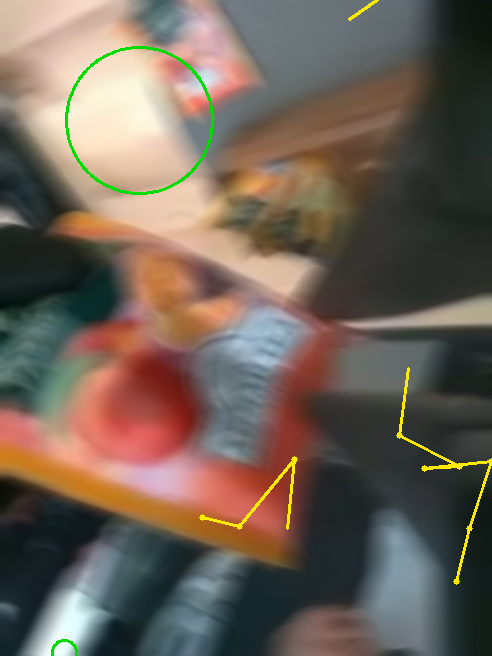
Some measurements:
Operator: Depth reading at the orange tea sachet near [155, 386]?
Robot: about 102 millimetres
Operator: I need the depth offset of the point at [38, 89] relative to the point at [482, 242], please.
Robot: about 407 millimetres
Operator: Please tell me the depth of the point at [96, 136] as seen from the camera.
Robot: about 496 millimetres
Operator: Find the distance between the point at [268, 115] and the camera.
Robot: about 421 millimetres
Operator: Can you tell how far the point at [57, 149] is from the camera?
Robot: about 524 millimetres
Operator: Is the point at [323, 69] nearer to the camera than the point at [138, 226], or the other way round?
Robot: the point at [323, 69]
